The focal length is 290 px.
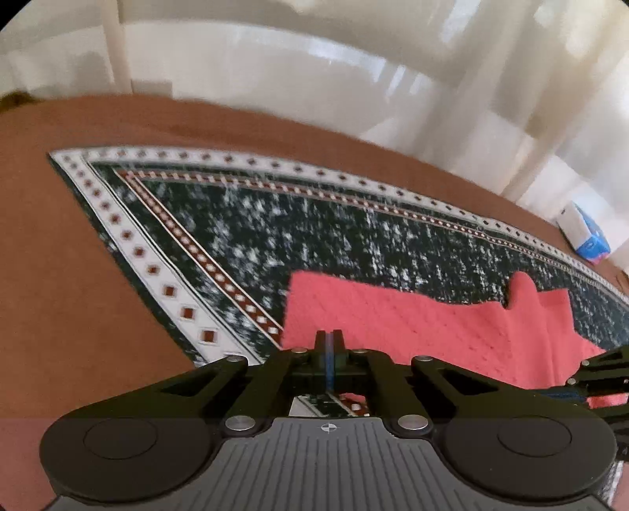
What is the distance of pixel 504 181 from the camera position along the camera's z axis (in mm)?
395

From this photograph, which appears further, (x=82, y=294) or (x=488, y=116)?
(x=488, y=116)

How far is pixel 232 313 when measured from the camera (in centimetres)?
17.4

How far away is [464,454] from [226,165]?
263mm

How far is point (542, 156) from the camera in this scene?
0.348 meters

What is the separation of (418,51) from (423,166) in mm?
153

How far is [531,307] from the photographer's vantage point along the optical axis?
0.800 ft

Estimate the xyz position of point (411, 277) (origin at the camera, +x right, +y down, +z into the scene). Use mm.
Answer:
(70, 10, 235)

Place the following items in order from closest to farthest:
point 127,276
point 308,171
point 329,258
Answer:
point 127,276, point 329,258, point 308,171

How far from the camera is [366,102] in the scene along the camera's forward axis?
320 mm

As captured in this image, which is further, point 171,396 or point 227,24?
point 227,24

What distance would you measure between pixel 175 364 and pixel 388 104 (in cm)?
35.0

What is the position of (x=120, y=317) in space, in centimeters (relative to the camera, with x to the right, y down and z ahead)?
(-12.8, 3.2, 14.8)

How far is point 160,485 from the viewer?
0.037 m

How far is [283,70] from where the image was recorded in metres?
0.289

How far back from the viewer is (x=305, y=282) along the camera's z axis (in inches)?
7.86

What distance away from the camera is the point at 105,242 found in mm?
169

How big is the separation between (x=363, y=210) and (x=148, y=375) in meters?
0.214

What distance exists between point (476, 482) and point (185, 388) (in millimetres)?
80

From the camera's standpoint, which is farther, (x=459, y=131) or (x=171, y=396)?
(x=459, y=131)

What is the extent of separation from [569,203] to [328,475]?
623 millimetres

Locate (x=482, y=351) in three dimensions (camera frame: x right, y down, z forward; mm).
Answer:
(124, 68, 203)

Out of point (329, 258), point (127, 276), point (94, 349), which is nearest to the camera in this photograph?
point (94, 349)
